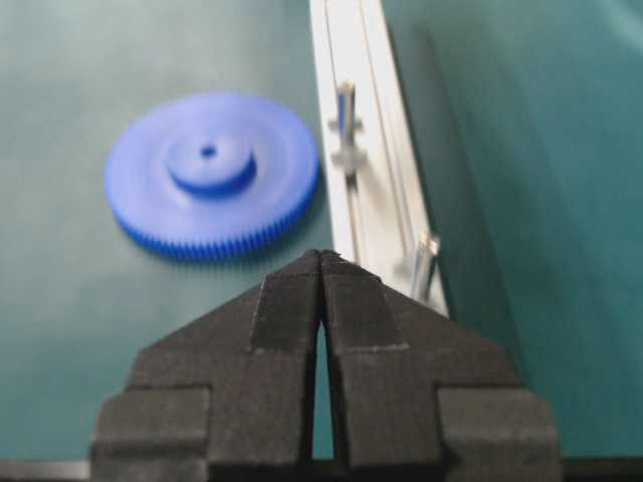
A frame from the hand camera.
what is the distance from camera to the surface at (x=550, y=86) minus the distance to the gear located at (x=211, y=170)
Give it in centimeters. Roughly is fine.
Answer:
About 7 cm
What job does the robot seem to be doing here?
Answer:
Probably assembling a gear onto a pin
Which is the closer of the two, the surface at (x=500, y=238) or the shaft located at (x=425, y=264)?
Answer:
The shaft located at (x=425, y=264)
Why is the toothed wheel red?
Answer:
It isn't red; it's blue.
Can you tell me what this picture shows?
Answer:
A dark two-fingered gripper reaches over a green surface holding a blue toothed wheel and a silvery metal rail with upright metal pins.
